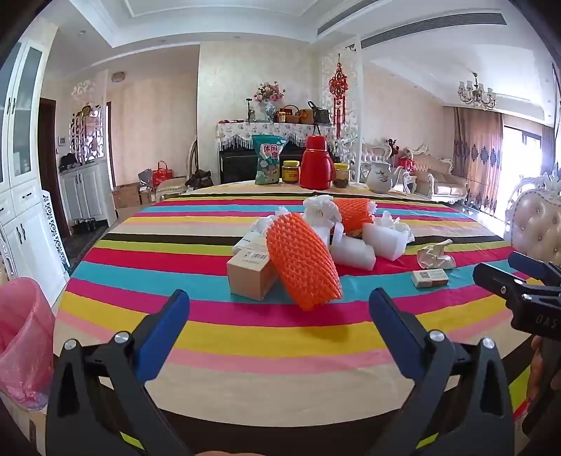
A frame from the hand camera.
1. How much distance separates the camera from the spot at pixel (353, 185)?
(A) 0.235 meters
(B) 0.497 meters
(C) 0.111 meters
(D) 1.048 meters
D
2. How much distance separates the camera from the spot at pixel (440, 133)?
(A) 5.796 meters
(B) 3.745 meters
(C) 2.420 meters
B
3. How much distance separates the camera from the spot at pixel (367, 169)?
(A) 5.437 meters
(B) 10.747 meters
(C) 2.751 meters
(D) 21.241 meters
C
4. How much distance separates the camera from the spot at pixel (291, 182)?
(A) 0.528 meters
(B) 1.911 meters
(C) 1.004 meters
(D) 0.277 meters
C
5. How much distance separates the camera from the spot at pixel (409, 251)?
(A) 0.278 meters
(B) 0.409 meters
B
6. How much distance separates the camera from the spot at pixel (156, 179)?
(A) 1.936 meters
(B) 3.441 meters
B
